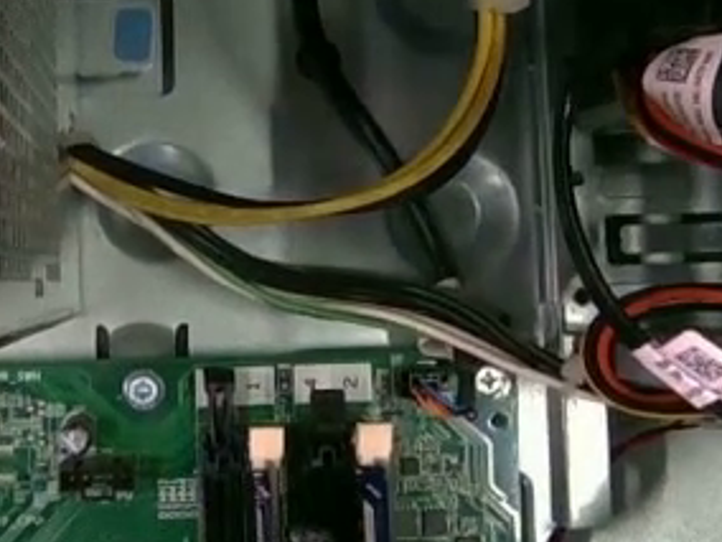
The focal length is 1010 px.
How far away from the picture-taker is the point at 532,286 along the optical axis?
23.4cm

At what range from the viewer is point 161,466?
0.208 metres

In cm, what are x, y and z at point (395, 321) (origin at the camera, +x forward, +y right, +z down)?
(21.6, 0.7, 1.0)

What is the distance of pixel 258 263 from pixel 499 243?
2.30 inches

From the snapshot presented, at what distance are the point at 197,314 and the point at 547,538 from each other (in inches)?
3.61

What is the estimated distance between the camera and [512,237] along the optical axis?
0.234 metres

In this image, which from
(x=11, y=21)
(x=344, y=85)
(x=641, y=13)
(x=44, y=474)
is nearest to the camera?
(x=11, y=21)

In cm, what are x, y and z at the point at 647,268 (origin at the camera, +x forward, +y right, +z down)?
(23.4, 6.2, -0.1)

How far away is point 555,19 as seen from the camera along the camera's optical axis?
0.231 metres

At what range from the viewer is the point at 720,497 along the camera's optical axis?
248 millimetres

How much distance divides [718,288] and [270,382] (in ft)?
0.282

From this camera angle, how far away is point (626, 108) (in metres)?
0.185

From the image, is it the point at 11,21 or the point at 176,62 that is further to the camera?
the point at 176,62

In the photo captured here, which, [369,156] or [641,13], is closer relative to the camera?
[641,13]

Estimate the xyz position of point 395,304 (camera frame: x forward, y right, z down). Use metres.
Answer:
(0.214, 0.007, 0.007)

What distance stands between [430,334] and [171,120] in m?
0.073

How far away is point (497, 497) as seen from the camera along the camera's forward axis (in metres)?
0.222

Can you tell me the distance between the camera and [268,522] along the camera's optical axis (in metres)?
0.200

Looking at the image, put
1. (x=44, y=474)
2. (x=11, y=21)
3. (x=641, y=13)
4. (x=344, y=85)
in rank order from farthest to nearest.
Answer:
(x=344, y=85) → (x=44, y=474) → (x=641, y=13) → (x=11, y=21)

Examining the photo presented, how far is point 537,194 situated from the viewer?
0.770 ft

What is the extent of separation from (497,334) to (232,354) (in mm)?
55

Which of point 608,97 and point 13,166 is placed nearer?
point 13,166
